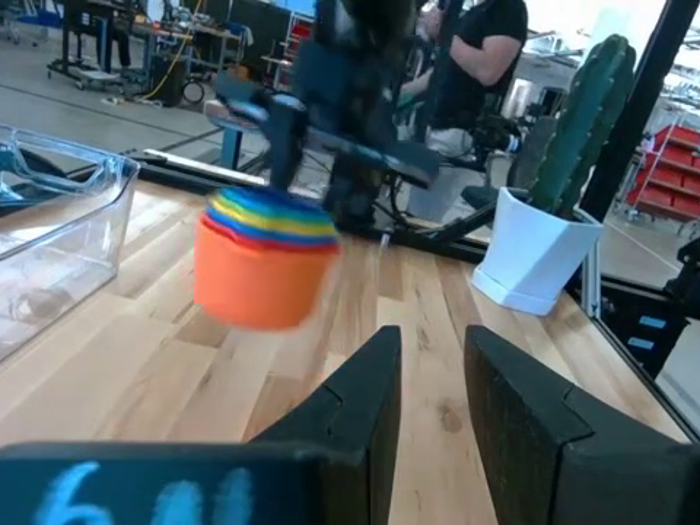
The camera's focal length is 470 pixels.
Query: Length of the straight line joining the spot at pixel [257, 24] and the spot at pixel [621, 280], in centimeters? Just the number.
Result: 473.7
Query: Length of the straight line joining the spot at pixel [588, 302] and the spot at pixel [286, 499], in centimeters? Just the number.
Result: 73.5
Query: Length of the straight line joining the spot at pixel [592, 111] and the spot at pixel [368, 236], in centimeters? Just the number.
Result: 36.7
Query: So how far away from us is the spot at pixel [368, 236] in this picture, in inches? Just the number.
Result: 29.7
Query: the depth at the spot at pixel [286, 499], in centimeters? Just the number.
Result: 3.7
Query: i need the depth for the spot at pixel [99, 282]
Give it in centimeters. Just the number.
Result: 45.5
